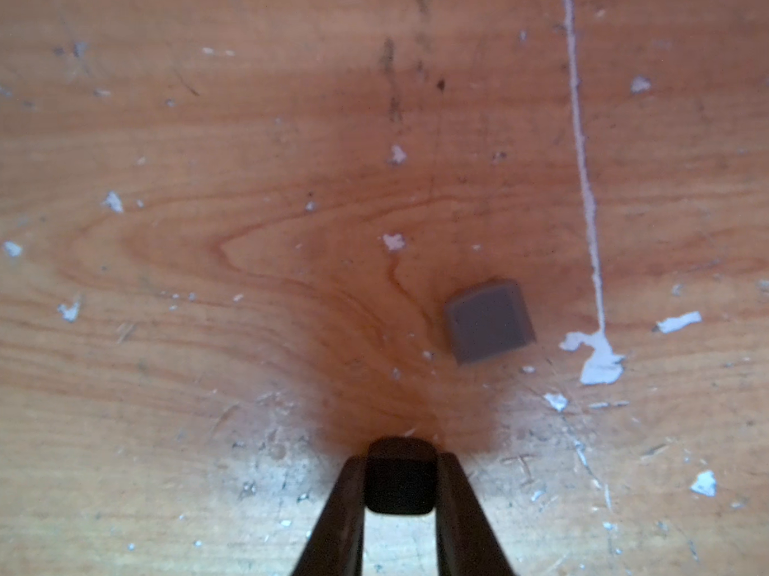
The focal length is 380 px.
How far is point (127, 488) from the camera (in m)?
0.10
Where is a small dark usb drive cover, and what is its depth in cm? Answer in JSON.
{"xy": [399, 482], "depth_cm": 9.2}
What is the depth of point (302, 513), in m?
0.10
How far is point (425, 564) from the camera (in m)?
0.10
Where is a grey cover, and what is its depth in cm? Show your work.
Location: (491, 320)
Endpoints: (448, 332), (526, 307)
Size in pixels = √((526 - 448)² + (332 - 307)²) = 82 px
Actual size ≈ 1.9 cm
Depth = focal length · actual size / size in pixels = 380 · 1.9 / 82 = 8.8 cm
